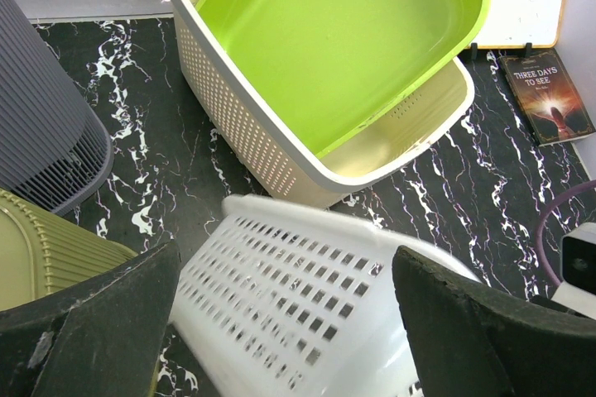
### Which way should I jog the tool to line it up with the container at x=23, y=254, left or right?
left

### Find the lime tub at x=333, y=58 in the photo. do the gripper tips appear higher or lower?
lower

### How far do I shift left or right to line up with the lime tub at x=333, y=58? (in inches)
2.4 inches to the right

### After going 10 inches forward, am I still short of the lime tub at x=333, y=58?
yes

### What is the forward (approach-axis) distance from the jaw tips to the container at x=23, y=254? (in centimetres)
2.0 centimetres

